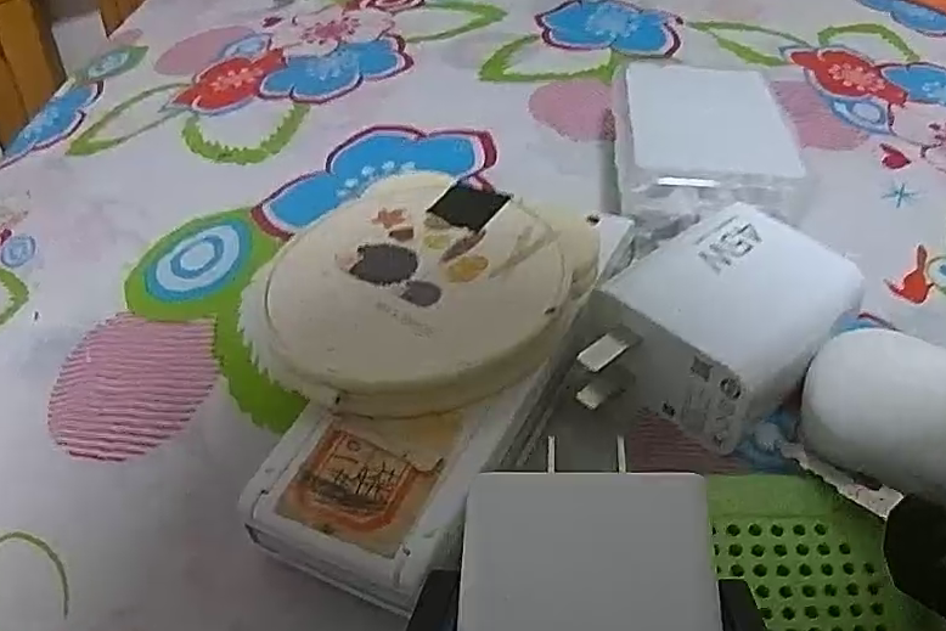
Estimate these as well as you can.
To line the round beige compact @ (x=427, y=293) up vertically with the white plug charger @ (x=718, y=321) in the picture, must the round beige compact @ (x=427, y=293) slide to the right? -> yes
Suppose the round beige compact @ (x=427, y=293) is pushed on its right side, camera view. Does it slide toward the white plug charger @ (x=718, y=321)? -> no
